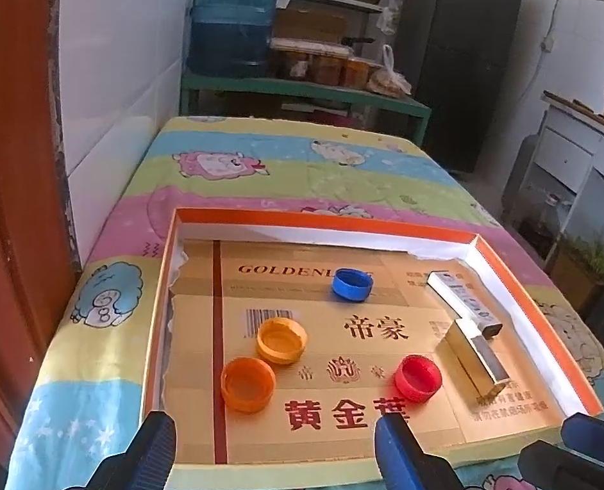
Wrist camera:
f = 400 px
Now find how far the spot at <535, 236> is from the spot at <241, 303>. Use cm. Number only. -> 168
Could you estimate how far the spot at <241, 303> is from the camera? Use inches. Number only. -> 11
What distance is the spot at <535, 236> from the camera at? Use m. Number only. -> 1.55
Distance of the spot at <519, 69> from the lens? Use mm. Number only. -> 2100
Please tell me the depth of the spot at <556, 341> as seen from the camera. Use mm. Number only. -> 265
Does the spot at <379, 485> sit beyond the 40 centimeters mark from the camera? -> no
